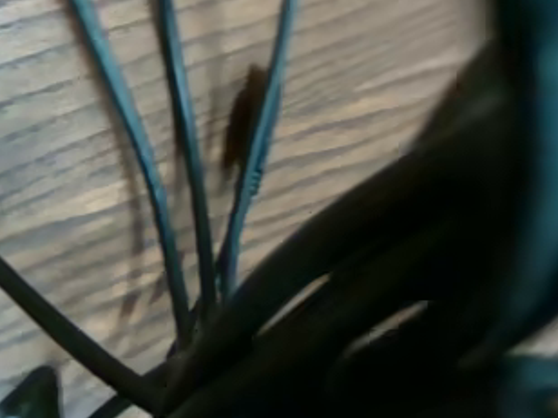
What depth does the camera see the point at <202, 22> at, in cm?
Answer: 18.8 centimetres
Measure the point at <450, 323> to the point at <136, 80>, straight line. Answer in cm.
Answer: 13.2 centimetres
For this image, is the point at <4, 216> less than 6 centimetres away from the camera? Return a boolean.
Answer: false
